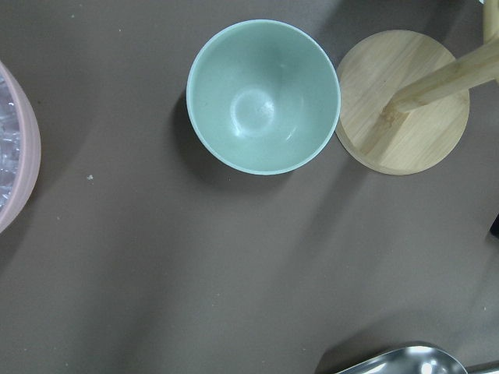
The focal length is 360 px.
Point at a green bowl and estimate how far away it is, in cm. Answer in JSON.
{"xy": [263, 86], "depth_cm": 35.5}
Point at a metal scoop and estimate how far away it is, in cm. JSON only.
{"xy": [416, 358], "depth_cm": 35.0}
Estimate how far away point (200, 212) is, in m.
0.36
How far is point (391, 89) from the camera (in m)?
0.37
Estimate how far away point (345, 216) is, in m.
0.37
